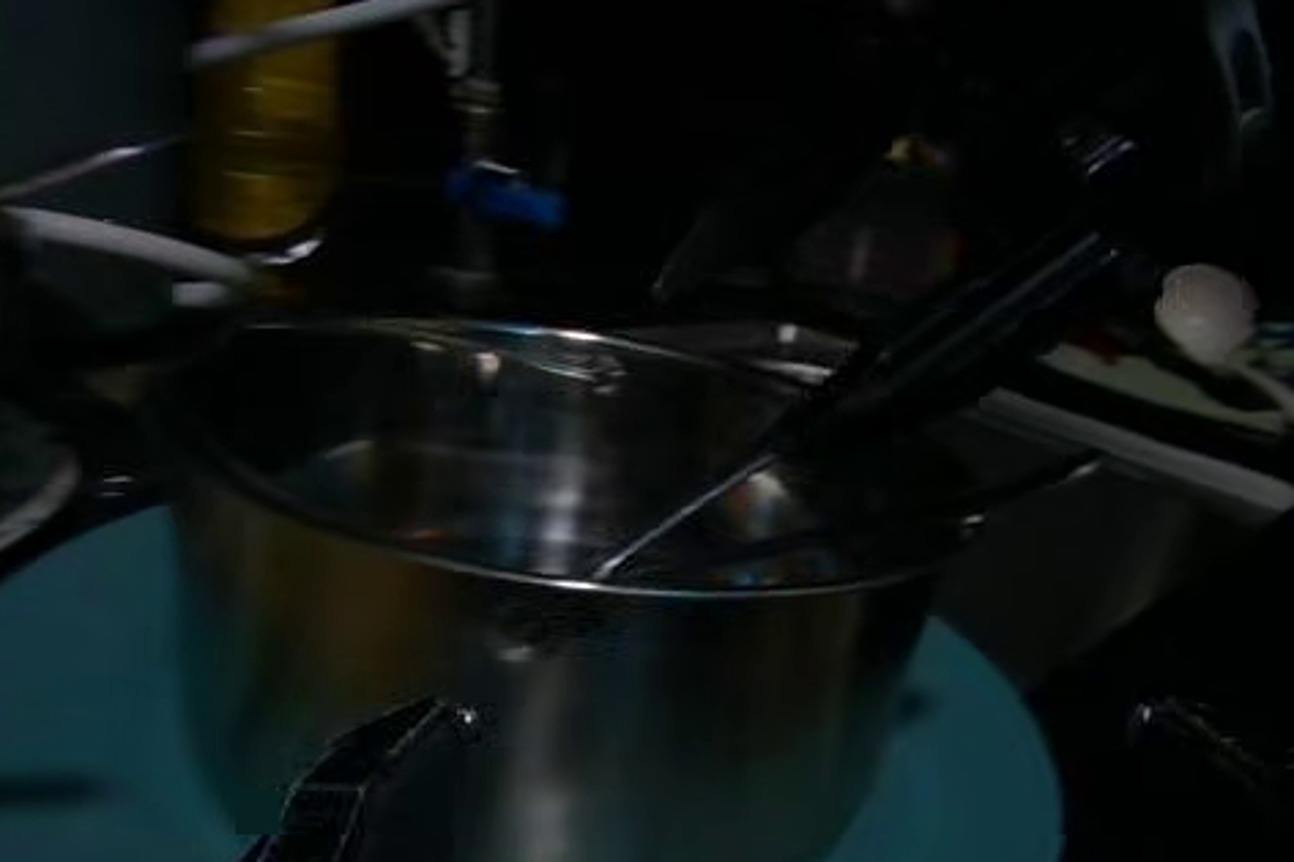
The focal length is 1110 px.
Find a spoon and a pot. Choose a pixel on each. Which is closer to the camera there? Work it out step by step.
Spoon: pixel (1205, 313), depth ≈ 79.7 cm
Pot: pixel (726, 781), depth ≈ 17.7 cm
Compare the depths: 17.7 < 79.7
Answer: pot
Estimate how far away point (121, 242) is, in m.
0.412
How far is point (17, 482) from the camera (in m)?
0.306
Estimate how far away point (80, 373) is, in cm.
42.5
